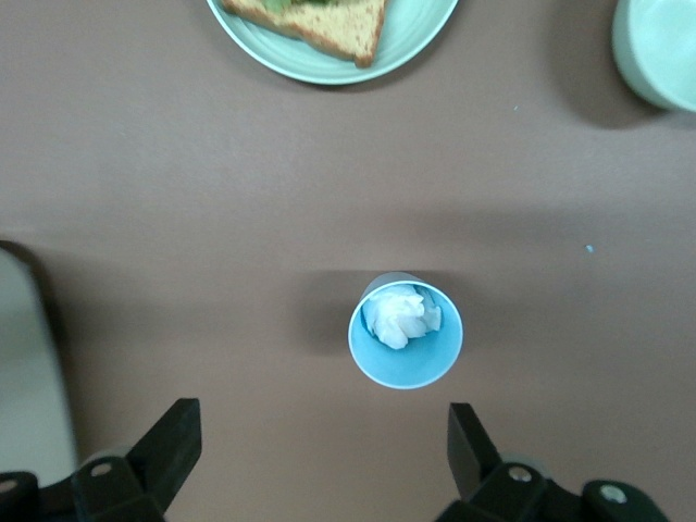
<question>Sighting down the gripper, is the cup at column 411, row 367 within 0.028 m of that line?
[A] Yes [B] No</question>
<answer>[B]</answer>
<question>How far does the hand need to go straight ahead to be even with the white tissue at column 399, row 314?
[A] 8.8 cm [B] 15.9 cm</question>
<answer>[B]</answer>
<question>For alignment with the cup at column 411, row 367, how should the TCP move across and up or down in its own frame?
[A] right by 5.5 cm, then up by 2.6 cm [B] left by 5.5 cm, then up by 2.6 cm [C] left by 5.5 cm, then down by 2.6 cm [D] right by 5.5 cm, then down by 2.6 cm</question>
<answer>[D]</answer>
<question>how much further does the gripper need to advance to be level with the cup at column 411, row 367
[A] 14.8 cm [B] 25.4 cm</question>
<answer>[A]</answer>
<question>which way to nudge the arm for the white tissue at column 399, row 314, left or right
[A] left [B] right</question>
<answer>[B]</answer>
